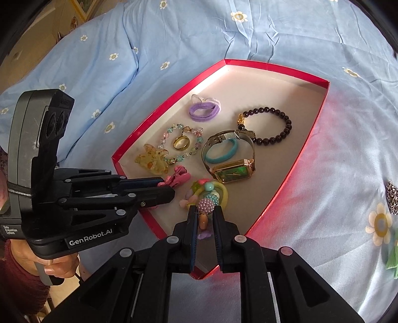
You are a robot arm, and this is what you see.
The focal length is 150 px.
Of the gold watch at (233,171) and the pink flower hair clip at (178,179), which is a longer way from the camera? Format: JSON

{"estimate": "pink flower hair clip"}

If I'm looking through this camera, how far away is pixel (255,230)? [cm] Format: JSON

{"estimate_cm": 11.3}

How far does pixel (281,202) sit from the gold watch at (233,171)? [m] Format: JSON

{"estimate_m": 0.050}

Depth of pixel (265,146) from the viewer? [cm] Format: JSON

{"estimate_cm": 15.5}

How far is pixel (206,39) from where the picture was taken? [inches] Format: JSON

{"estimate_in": 13.7}

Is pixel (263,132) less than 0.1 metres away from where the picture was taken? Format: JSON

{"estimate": false}

